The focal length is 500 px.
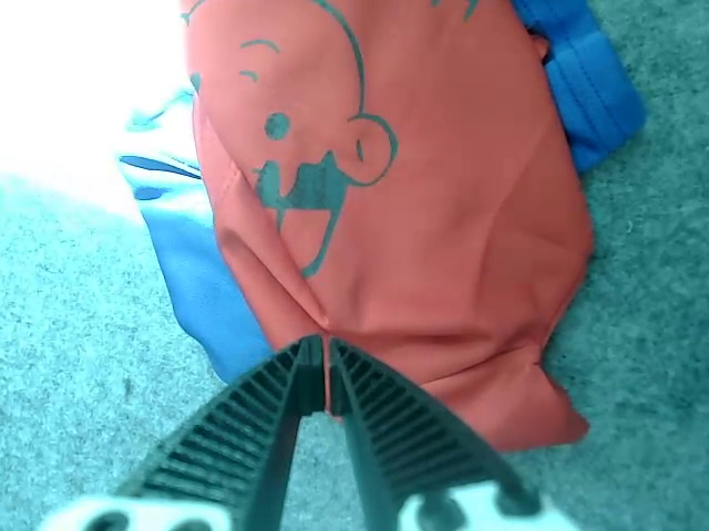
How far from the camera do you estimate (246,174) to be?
0.192 meters

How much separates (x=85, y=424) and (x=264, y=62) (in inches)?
7.81

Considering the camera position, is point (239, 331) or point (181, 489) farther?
point (239, 331)

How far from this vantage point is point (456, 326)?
18.4 cm

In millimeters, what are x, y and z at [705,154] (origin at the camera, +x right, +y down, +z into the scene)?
(139, -44, 197)

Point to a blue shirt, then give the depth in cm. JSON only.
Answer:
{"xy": [205, 300], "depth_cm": 21.2}

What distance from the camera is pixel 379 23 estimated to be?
0.189 meters

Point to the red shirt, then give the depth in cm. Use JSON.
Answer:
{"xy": [443, 199], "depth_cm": 19.3}

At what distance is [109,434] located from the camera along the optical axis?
252mm

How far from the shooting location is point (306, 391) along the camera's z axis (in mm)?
117

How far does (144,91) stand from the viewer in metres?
0.254

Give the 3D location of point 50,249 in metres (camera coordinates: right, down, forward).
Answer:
(-0.158, -0.009, 0.263)

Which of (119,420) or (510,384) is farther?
(119,420)

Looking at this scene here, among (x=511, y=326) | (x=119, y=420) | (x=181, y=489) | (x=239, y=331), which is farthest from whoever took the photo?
(x=119, y=420)

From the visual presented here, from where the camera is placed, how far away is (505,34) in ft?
0.607

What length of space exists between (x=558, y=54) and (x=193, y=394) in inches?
8.53

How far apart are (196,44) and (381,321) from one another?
13.5cm

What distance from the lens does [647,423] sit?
0.198 metres

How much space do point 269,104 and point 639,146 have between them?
14.8cm
